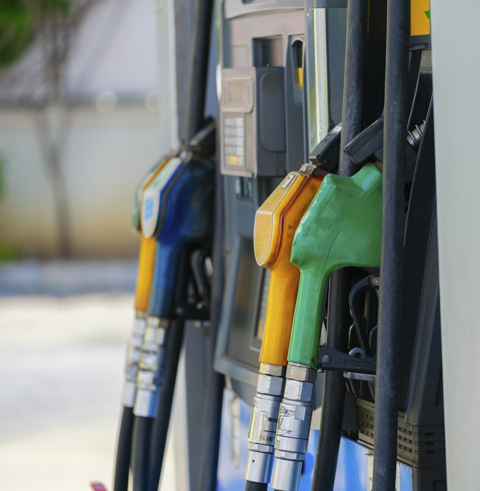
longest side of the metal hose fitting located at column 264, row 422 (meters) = 0.15
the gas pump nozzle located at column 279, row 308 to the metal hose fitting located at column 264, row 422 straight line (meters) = 0.15
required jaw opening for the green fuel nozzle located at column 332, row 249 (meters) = 0.11
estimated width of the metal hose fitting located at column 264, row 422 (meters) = 0.03
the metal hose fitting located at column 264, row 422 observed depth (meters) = 1.65
